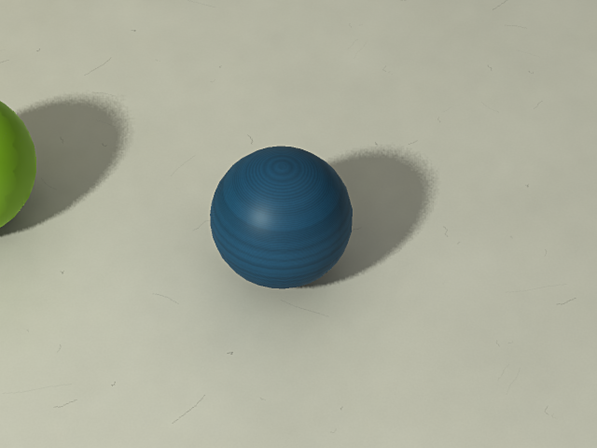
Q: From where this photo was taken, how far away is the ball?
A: 53.7 centimeters
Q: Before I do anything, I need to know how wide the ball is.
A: 5.5 centimeters
